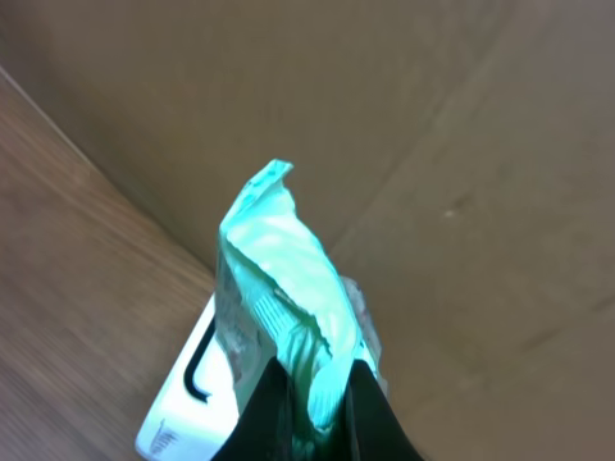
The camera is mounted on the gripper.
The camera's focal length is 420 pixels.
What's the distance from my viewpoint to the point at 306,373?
The camera is 8.3 cm from the point at 306,373.

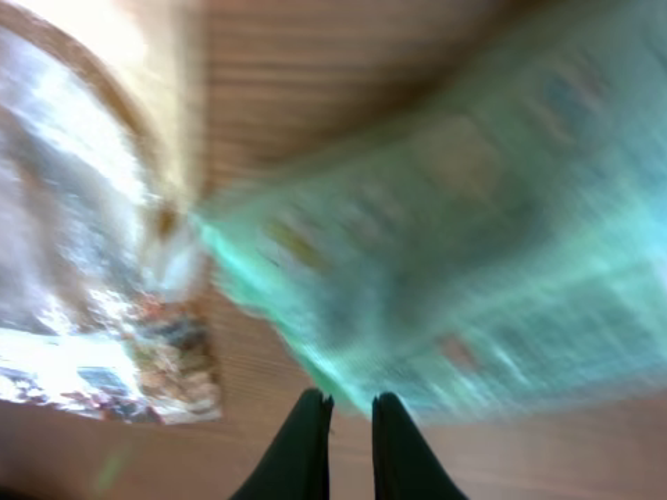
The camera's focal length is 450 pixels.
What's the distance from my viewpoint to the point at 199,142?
The camera is 12.0 cm from the point at 199,142.

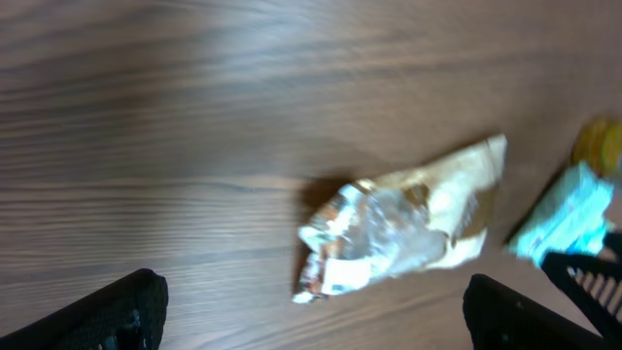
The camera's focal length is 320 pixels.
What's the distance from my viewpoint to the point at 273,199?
The camera is 27.6 cm from the point at 273,199.

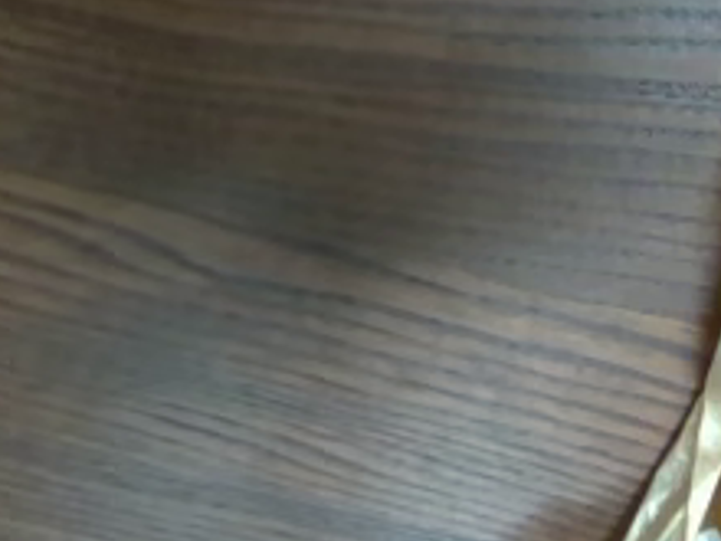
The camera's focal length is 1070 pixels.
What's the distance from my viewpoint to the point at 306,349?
The camera is 26.6 cm from the point at 306,349.

